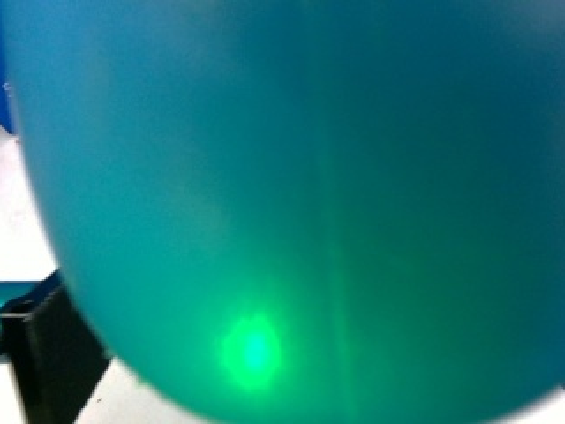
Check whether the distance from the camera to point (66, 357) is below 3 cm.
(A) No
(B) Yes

(A)

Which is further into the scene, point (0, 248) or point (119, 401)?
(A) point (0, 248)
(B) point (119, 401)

(A)

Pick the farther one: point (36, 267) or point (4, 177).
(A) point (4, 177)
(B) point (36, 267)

(A)

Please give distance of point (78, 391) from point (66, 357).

0.8 cm.

